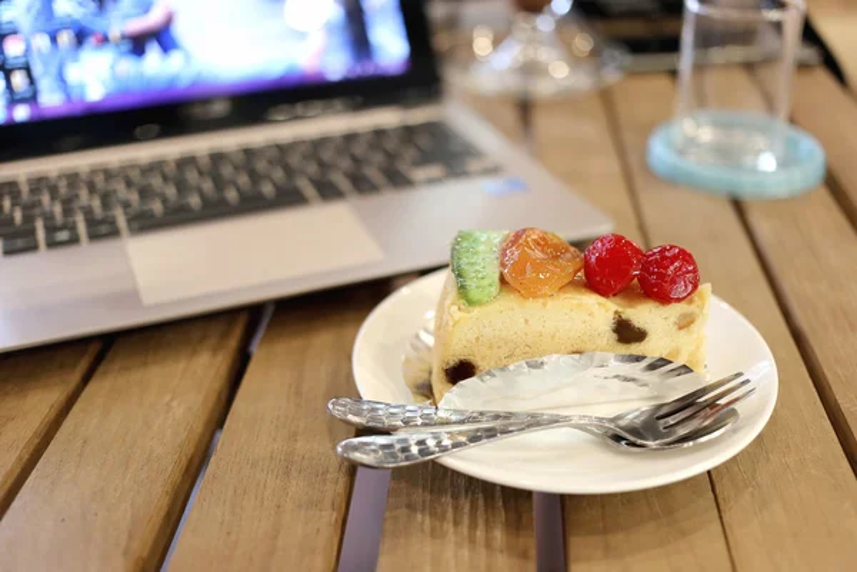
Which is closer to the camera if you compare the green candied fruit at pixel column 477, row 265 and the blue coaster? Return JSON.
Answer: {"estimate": "green candied fruit"}
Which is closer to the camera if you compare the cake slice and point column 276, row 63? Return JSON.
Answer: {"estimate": "cake slice"}
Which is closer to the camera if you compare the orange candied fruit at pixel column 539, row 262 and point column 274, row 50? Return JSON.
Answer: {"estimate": "orange candied fruit at pixel column 539, row 262"}
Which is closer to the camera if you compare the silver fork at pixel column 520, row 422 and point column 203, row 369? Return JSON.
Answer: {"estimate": "silver fork at pixel column 520, row 422"}
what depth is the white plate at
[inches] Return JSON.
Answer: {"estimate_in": 20}
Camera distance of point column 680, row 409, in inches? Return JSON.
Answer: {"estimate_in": 20}
